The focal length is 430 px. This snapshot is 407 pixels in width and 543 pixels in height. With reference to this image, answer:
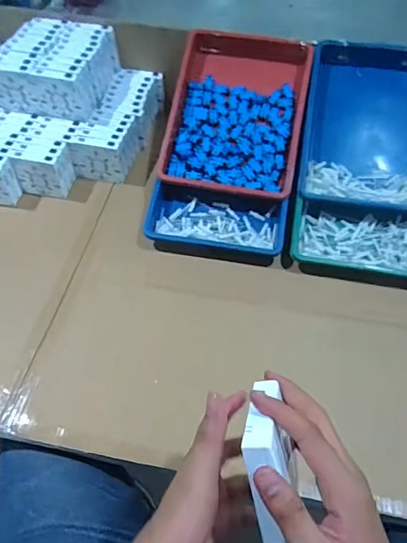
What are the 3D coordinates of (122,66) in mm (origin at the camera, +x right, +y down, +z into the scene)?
(-175, -441, 913)

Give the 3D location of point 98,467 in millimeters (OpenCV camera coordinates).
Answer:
(-135, 253, 550)

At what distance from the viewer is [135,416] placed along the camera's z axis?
1.927 feet

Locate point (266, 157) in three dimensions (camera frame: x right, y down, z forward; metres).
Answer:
(0.115, -0.207, 0.770)

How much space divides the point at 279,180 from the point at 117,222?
11.96 inches

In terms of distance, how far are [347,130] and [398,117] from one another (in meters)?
0.096

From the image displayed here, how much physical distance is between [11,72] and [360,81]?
25.24 inches

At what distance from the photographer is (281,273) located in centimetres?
65.4

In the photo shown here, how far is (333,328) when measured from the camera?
0.636 m

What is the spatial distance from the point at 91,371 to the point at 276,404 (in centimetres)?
37.2

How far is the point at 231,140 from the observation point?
78.4cm

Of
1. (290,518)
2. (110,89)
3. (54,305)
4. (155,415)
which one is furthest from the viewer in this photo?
(110,89)

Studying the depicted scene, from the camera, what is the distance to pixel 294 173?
0.740m

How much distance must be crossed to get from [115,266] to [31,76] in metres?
0.387

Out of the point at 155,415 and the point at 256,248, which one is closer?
the point at 155,415

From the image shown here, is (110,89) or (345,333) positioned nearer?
(345,333)

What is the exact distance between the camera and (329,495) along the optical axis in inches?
11.39

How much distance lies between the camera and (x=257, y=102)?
797mm

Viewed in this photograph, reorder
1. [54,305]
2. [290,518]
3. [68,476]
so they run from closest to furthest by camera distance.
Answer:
[290,518] < [68,476] < [54,305]

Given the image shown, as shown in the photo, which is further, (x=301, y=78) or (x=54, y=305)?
(x=301, y=78)

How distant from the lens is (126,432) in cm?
57.7

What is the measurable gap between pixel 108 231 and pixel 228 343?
0.302 meters

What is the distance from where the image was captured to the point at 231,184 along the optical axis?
0.755 m
